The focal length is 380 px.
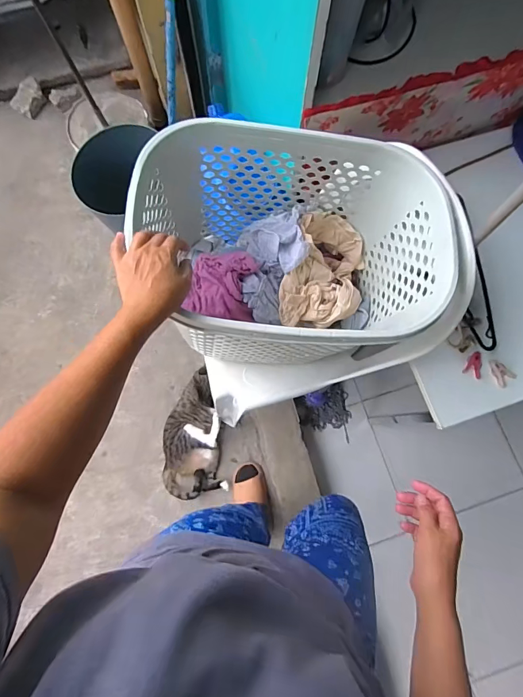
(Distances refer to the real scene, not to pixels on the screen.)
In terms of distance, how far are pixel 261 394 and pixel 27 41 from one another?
1.49 m

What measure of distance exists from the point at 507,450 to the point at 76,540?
1.35 meters

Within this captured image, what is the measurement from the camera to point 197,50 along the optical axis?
39.33 inches

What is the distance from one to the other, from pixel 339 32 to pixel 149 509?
126.5 centimetres

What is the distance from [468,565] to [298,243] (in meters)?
1.19

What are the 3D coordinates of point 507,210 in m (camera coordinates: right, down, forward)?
(0.330, -0.186, 0.492)

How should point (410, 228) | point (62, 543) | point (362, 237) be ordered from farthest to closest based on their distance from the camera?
1. point (62, 543)
2. point (362, 237)
3. point (410, 228)

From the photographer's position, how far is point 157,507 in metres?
1.20

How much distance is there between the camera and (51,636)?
24.4 cm

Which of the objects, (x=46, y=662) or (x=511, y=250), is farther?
(x=511, y=250)

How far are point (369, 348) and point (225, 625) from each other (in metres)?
0.61

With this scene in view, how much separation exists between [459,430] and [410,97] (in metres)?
1.00

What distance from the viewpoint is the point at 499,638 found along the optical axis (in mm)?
1146

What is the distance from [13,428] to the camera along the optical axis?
30.8 cm

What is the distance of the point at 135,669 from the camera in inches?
8.73

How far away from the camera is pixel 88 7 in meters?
1.32

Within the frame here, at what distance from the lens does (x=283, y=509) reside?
111.2cm

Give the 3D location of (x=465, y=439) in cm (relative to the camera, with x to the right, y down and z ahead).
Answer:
(66.2, 29.2, 124.6)

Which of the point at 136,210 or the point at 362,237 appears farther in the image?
the point at 362,237

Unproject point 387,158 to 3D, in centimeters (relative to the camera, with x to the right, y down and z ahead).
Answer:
(19.7, -29.7, 56.7)

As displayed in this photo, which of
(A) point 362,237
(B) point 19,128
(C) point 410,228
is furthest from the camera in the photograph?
(B) point 19,128

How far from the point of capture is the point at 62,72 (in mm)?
1361

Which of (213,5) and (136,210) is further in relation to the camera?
(213,5)
